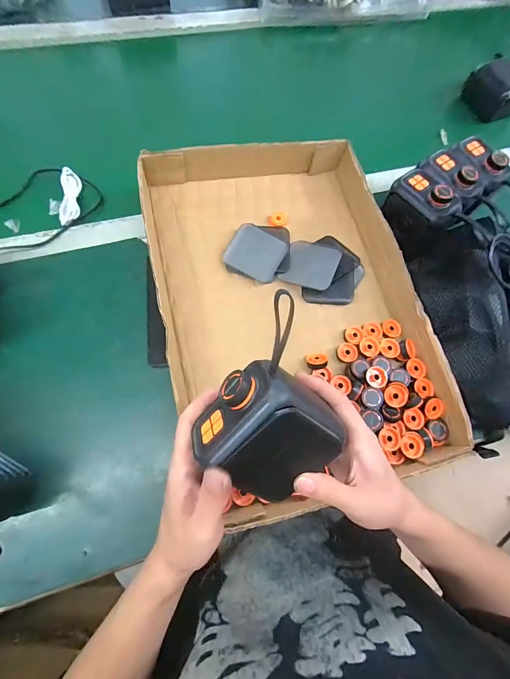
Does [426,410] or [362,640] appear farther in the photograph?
[426,410]

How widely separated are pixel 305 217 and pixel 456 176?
0.202 meters

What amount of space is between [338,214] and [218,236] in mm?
189

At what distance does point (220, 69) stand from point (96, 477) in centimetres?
91.9

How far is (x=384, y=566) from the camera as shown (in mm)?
320

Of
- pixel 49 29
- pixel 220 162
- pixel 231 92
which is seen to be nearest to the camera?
pixel 220 162

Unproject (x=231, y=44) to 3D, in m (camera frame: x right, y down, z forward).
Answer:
(-0.056, -0.689, 0.733)

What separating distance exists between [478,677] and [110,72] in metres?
1.080

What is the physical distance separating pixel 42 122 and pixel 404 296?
83.5 cm

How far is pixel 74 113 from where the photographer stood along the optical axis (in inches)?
28.38

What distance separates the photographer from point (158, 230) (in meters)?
0.437

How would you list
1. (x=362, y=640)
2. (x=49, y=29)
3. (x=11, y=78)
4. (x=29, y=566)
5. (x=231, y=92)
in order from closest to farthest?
(x=362, y=640) → (x=29, y=566) → (x=49, y=29) → (x=11, y=78) → (x=231, y=92)

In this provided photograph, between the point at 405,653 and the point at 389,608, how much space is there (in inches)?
1.69

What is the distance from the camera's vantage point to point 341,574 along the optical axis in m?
0.315

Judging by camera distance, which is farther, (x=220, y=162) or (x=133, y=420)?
(x=220, y=162)

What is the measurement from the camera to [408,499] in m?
0.264

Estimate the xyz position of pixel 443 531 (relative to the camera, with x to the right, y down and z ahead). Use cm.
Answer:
(16.2, 16.5, 27.0)

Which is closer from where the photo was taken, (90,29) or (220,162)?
(220,162)

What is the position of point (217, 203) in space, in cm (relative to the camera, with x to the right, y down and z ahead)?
(-5.5, -20.2, 46.7)

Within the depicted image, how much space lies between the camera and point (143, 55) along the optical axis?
2.391 ft

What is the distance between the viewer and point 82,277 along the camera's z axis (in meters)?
0.428

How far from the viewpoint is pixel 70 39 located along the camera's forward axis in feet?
1.896

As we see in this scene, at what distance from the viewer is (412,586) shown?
0.923 ft
